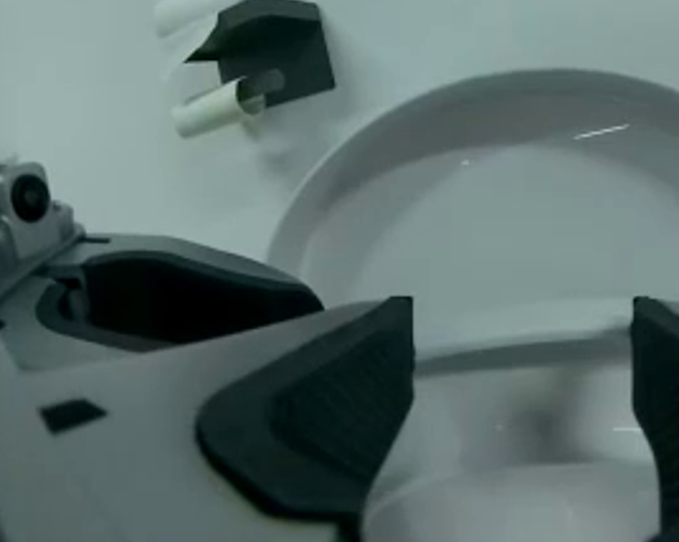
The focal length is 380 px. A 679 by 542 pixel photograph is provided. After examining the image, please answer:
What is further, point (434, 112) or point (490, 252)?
point (490, 252)

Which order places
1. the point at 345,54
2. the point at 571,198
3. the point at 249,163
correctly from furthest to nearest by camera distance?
1. the point at 249,163
2. the point at 345,54
3. the point at 571,198

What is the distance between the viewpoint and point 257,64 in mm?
444

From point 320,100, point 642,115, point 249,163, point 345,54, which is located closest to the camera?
point 642,115

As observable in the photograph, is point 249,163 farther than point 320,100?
Yes

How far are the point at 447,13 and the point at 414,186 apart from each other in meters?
0.23

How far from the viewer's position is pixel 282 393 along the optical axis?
0.07 metres

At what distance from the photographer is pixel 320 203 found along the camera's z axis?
0.22m

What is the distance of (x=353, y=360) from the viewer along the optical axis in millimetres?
88

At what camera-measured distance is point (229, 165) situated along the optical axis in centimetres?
55.6

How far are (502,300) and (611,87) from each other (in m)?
0.13

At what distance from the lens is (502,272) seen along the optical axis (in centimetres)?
20.9

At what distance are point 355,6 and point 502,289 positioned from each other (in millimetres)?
337

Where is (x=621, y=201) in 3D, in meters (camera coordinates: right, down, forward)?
(0.143, -0.027, 0.162)

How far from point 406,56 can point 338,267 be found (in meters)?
0.25

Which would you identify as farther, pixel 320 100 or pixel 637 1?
pixel 320 100

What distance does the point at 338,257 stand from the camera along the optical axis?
24.7 centimetres

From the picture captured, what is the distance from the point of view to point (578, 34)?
0.26 meters

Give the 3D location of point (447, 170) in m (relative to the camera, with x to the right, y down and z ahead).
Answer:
(0.056, -0.053, 0.202)

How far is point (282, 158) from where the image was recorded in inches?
19.68

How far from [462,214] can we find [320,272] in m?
0.09

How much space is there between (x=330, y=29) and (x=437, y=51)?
13.2 centimetres

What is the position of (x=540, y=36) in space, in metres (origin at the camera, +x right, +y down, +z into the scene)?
(0.176, -0.213, 0.275)
